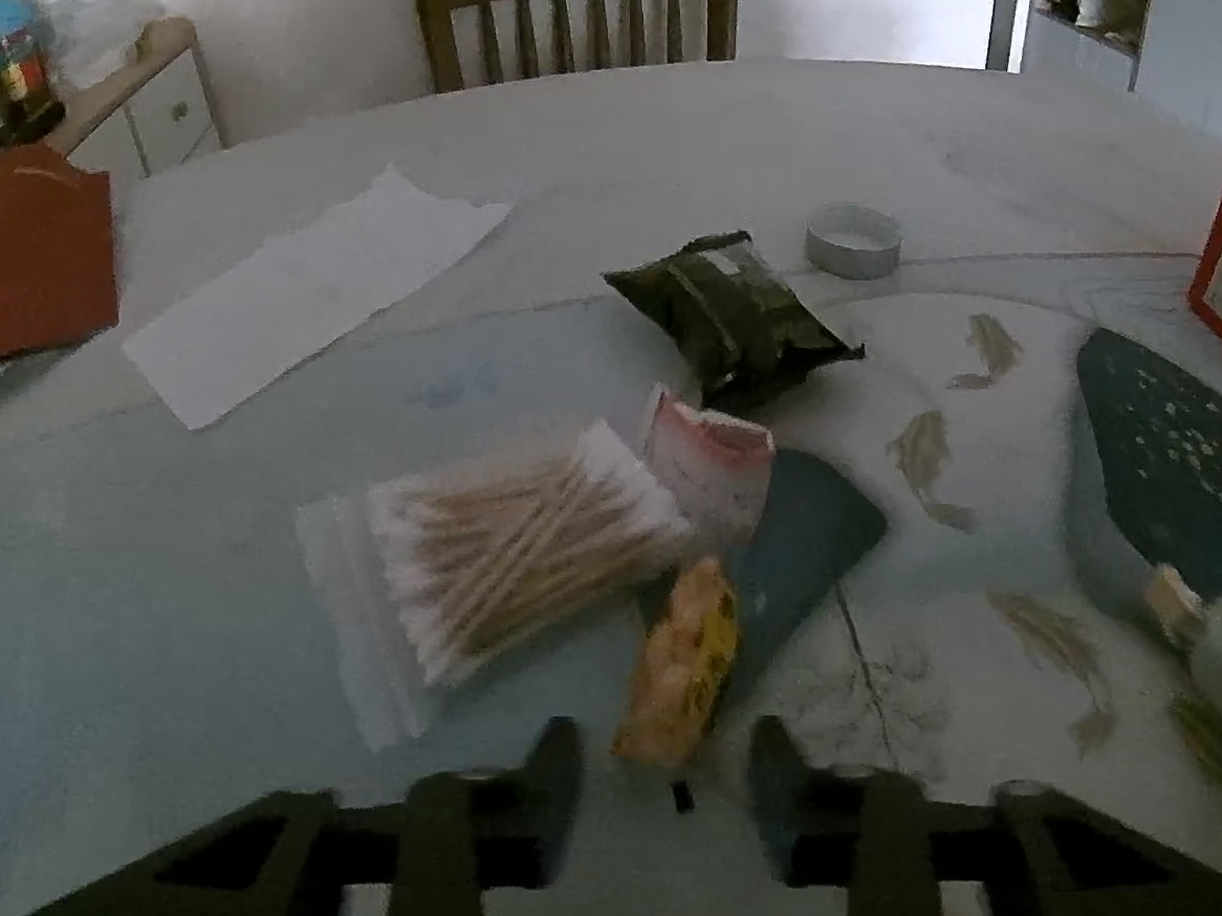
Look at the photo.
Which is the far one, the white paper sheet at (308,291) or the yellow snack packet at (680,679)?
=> The white paper sheet.
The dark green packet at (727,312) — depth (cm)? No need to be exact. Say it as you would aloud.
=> Twenty-three centimetres.
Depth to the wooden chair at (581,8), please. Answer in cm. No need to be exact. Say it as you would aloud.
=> Ninety-six centimetres.
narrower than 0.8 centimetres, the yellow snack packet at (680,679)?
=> No.
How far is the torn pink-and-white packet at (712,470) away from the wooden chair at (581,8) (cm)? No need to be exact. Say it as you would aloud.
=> One hundred ten centimetres.
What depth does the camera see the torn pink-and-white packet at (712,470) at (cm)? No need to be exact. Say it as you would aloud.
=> Nineteen centimetres.
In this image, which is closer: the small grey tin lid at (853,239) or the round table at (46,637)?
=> The round table.
